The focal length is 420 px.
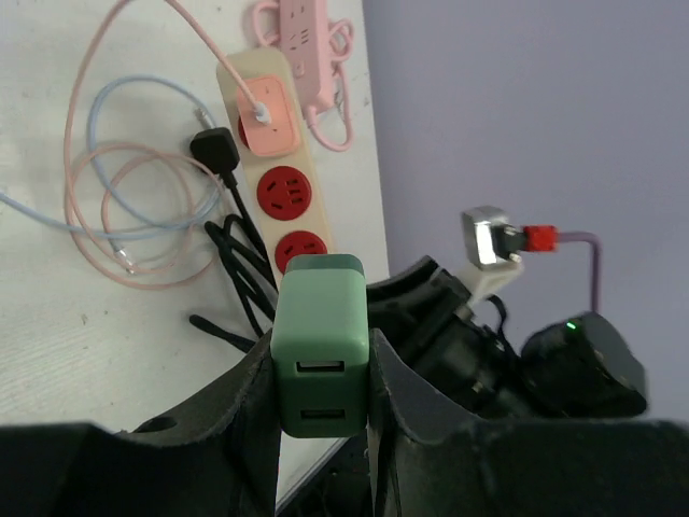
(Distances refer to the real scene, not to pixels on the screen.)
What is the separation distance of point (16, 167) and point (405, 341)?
27.0 cm

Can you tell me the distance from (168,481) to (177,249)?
33.5cm

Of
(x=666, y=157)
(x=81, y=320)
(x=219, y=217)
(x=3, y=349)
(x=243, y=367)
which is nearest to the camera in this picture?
(x=243, y=367)

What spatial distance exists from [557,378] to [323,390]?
23.2cm

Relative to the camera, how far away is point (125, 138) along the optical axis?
12.43 inches

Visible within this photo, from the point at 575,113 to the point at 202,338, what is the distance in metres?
0.53

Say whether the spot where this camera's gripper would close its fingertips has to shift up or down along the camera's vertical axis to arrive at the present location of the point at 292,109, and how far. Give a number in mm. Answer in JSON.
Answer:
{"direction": "up", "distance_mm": 112}

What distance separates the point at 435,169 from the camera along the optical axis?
66.1 centimetres

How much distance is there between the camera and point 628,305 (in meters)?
0.57

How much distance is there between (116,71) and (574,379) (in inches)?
15.43

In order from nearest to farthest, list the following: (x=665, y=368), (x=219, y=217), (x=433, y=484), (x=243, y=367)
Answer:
(x=433, y=484) < (x=243, y=367) < (x=219, y=217) < (x=665, y=368)

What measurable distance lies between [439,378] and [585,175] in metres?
0.41

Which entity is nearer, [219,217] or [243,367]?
[243,367]

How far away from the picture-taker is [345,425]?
0.12 m

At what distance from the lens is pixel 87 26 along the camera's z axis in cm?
29.2

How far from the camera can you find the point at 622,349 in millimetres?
281

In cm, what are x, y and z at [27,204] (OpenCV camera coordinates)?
(-20.5, -3.7, 26.3)

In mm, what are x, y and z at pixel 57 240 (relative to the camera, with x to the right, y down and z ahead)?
(-196, -14, 277)

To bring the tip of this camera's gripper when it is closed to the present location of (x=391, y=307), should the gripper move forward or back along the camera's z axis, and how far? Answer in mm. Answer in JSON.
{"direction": "forward", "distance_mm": 133}

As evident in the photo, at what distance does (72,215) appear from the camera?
28.5 centimetres

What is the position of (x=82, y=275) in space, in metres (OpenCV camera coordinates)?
(-0.188, 0.009, 0.291)

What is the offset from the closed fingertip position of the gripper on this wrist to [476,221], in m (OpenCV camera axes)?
(0.094, -0.052, 0.141)

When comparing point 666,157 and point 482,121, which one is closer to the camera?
point 666,157

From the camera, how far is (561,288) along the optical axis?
608 millimetres

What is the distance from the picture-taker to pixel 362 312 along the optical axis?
0.11m

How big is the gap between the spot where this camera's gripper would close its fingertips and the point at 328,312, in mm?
39

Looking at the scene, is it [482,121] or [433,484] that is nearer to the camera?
[433,484]
